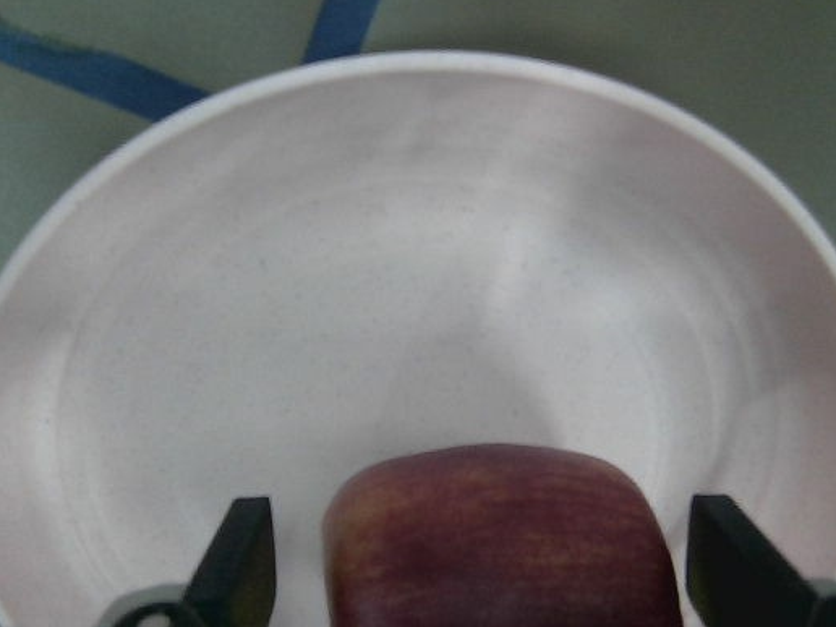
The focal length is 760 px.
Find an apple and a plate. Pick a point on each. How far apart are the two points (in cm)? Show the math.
Apple: pixel (503, 588), depth: about 12.4 cm
Plate: pixel (358, 261), depth: about 16.3 cm
Offset in the image plane: about 6.3 cm
Depth offset = 16.3 - 12.4 = 3.9 cm
Distance = sqrt(offset in the image plane^2 + depth offset^2) = sqrt(6.3^2 + 3.9^2) = 7.4 cm
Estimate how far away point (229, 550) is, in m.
0.124
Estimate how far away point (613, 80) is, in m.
0.156
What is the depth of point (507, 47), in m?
0.152
